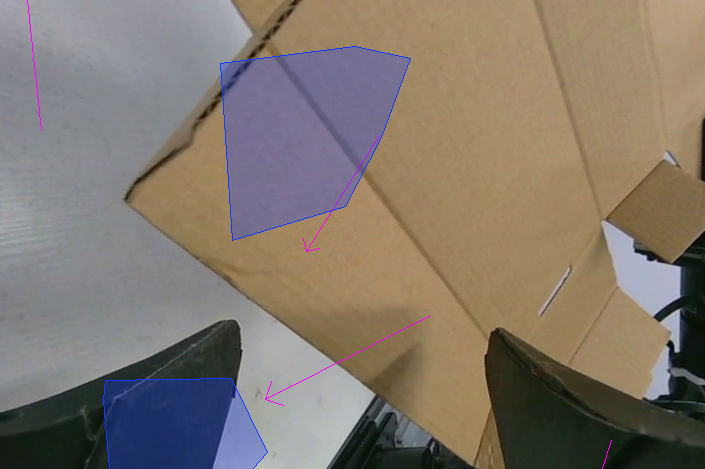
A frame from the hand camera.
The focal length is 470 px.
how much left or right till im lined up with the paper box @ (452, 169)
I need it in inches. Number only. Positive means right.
1.1
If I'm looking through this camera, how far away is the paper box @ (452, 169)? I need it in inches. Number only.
5.7
